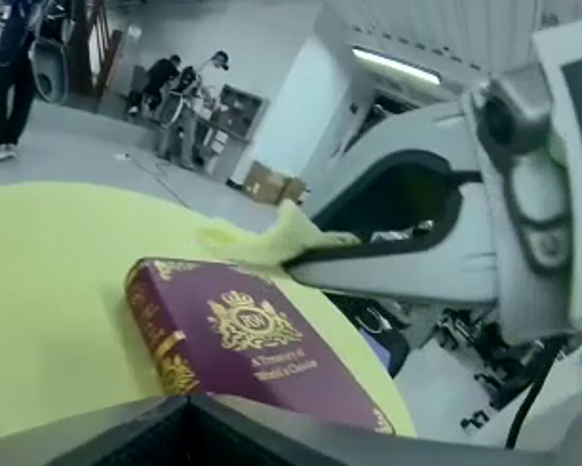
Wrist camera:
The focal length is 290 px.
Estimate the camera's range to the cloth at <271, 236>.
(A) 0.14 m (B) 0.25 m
(A)
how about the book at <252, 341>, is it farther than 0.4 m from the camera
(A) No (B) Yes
(A)
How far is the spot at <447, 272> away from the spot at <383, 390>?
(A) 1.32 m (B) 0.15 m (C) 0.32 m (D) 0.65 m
(C)
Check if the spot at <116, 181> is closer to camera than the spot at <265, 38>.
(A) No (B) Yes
(B)
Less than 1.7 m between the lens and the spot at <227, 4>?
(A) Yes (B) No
(B)
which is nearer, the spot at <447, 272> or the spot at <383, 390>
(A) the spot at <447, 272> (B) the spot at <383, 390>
(A)
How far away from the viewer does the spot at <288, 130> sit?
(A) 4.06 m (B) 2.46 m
(A)
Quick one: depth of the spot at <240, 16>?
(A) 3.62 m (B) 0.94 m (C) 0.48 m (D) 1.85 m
(A)
